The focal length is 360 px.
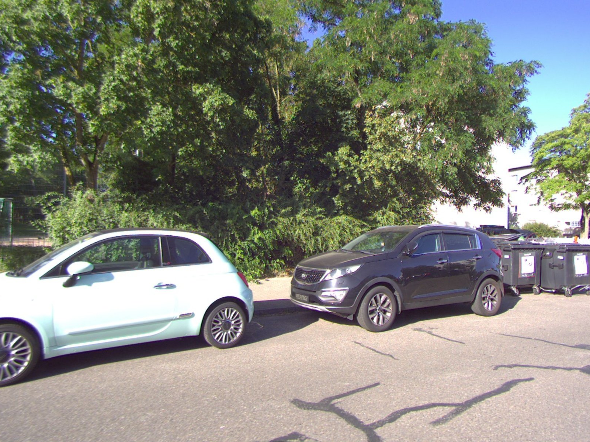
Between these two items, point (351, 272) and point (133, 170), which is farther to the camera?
point (133, 170)

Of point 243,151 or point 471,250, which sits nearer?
point 471,250

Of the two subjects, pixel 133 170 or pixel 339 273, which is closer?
pixel 339 273

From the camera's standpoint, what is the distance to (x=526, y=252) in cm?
938

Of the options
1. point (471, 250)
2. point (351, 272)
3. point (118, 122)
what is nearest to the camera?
point (351, 272)

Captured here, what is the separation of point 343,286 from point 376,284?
0.52 meters

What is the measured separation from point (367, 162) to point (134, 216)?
21.3 ft

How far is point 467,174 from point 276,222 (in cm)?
771

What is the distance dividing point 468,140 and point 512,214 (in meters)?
68.8

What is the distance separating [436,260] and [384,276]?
122 cm

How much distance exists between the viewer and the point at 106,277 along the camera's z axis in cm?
388

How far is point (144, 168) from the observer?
1480 centimetres

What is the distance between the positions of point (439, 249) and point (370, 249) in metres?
1.36

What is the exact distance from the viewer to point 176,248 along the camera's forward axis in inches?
215

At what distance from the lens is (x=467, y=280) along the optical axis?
6565 millimetres

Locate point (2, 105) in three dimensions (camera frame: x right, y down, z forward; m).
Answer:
(-5.28, -2.01, 6.45)

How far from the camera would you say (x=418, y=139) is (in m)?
11.7

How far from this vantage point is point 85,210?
8444mm

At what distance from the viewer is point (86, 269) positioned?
152 inches

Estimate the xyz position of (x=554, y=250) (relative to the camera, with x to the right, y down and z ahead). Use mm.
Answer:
(6596, 717, 9389)

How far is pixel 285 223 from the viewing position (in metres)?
10.5

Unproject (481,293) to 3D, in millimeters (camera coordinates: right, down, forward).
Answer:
(3408, 1276, 6705)

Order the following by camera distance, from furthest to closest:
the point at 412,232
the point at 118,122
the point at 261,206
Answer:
1. the point at 261,206
2. the point at 118,122
3. the point at 412,232
